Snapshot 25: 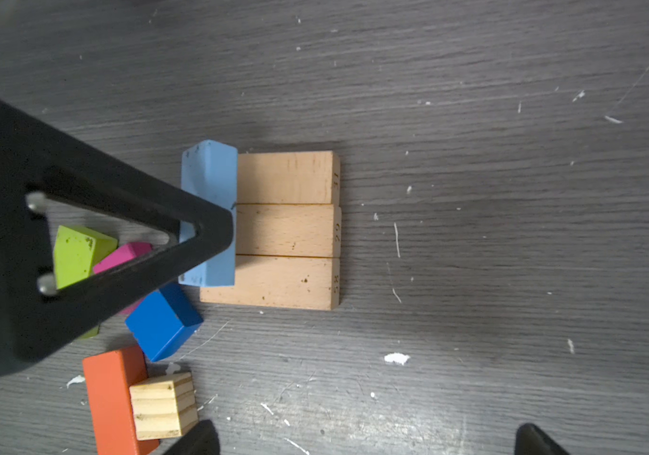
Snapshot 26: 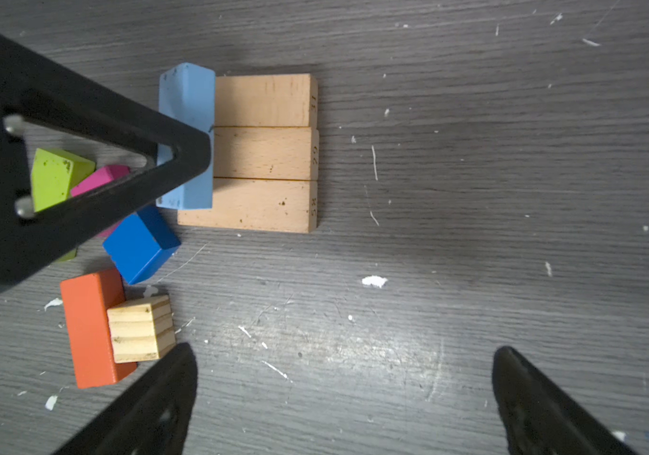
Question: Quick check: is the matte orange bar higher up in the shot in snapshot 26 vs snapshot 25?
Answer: Yes

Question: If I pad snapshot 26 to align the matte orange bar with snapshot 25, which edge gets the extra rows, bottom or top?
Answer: Top

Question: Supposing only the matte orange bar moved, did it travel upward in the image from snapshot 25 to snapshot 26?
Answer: Yes

